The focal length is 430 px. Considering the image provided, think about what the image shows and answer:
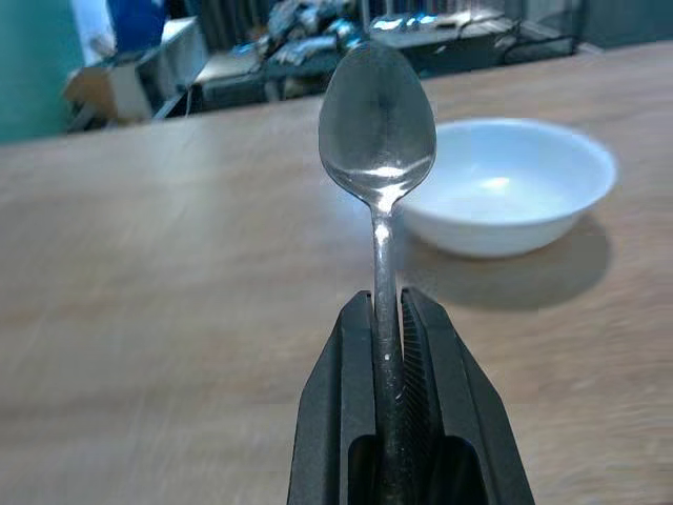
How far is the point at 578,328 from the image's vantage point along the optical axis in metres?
0.203

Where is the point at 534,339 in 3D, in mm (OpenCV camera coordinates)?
(93, 44, 202)

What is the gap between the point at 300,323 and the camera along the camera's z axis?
0.234 meters

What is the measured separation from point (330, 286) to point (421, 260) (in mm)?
57

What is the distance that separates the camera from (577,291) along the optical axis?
22.2 cm

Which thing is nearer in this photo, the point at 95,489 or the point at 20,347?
the point at 95,489

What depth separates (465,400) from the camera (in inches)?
2.74

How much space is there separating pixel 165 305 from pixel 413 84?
0.202 metres

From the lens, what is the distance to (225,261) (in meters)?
0.294

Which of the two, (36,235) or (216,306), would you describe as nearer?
(216,306)

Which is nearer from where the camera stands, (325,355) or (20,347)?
(325,355)

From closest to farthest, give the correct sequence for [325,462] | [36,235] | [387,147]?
[325,462]
[387,147]
[36,235]

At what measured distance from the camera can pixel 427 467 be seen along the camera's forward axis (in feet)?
0.227

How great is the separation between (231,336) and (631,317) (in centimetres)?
20.3

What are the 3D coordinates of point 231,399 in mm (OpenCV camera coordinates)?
(-50, 72, 200)

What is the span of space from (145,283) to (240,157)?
0.197 metres

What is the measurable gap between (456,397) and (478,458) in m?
0.010

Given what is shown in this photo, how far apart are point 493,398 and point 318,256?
214 mm

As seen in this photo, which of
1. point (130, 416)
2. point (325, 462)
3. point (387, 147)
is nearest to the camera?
point (325, 462)

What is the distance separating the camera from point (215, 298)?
26.3cm

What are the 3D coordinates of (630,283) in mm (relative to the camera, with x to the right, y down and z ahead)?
(153, 20, 222)

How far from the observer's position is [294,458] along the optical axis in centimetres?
6.5

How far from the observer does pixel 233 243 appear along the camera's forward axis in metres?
0.311
